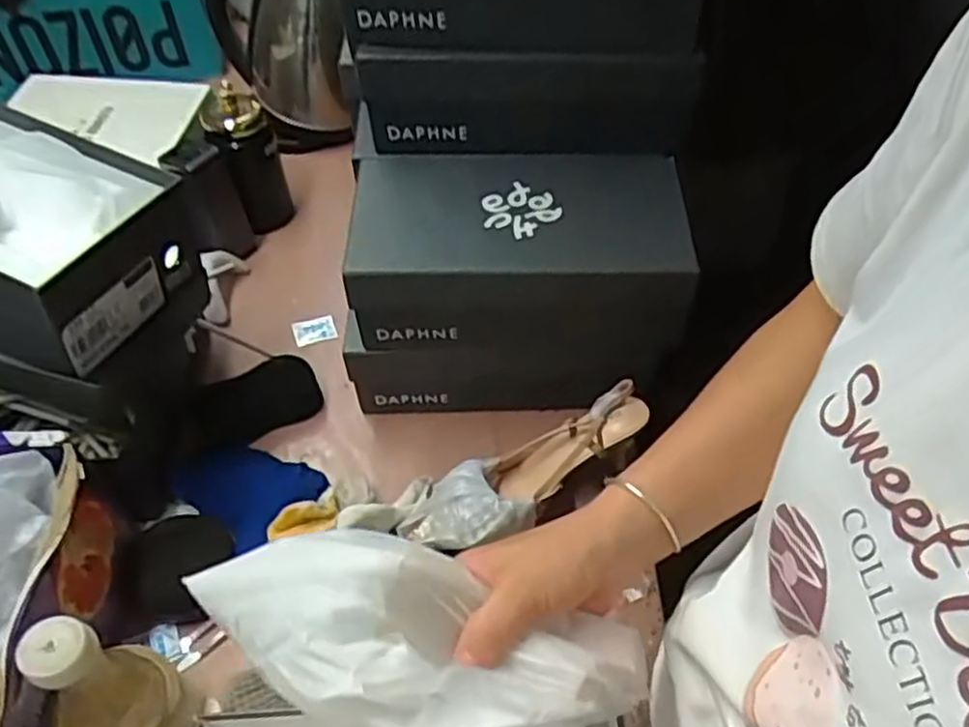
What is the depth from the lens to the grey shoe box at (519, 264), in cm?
71.4
